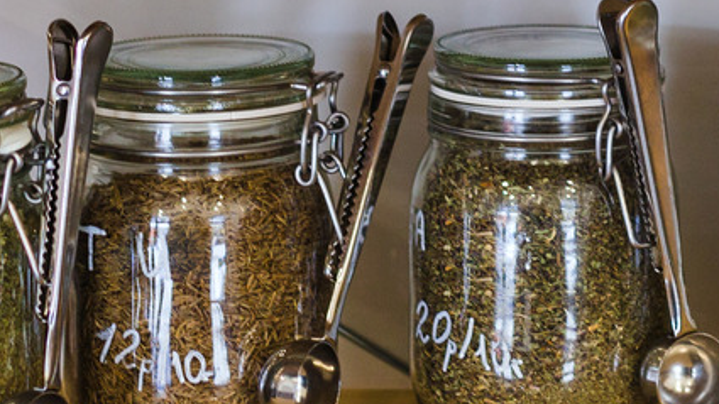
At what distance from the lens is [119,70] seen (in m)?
0.77

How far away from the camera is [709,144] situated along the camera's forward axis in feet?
3.01

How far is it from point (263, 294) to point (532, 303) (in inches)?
5.5

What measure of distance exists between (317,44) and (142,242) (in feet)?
0.72

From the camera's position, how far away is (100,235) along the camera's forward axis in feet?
2.51

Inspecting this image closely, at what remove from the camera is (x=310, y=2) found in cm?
91

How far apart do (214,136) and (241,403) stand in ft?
0.46

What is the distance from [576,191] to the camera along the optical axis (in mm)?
769

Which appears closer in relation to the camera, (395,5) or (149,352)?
(149,352)

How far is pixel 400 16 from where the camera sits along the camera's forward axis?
912 mm

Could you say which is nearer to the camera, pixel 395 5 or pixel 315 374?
pixel 315 374

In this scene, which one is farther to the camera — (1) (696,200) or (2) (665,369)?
(1) (696,200)

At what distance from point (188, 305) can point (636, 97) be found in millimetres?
250

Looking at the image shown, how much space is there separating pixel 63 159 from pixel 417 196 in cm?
20

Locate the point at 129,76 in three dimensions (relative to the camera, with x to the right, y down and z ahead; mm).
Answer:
(-117, -64, 762)

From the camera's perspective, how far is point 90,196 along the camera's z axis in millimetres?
773

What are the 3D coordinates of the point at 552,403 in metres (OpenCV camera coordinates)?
(0.10, 0.11, 0.78)

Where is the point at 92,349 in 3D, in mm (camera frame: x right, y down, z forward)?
(-139, 77, 777)

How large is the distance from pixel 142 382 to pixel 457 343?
167mm

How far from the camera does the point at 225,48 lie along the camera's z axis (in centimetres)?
82

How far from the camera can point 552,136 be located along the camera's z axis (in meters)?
0.77
